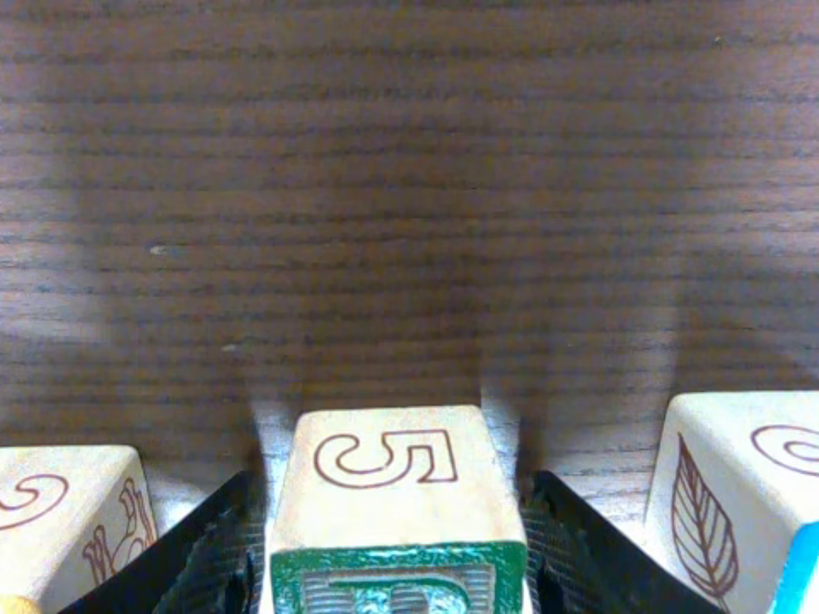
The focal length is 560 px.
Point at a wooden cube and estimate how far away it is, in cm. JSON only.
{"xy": [396, 538], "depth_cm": 6.3}
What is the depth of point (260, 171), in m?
0.076
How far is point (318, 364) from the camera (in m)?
0.086
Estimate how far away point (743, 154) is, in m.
0.077
